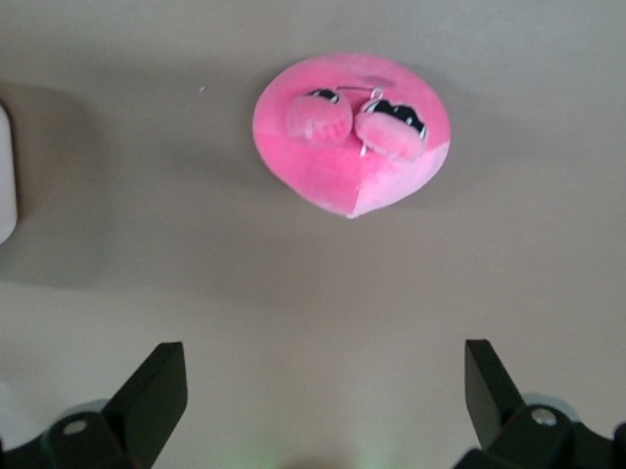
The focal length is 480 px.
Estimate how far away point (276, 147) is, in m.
0.42
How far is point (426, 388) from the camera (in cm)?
62.0
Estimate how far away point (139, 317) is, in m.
0.61
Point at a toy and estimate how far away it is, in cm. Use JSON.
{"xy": [352, 131], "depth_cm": 36.7}
